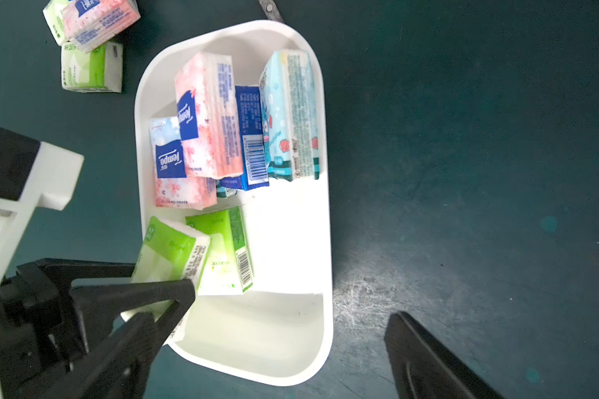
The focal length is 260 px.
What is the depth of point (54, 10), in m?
0.315
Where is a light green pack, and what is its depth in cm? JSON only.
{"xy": [90, 72], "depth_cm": 30.1}
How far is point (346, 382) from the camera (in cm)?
23.9
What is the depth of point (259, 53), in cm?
20.8
